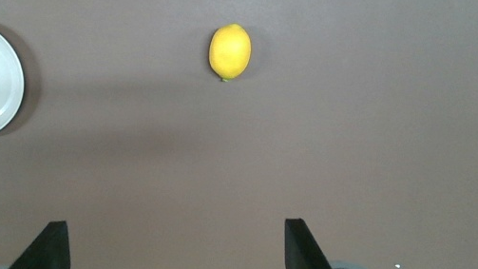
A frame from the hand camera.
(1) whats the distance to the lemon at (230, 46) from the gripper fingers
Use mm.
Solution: Approximately 421 millimetres
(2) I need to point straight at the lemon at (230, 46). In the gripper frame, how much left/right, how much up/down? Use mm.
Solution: 58 millimetres to the right; 81 millimetres up
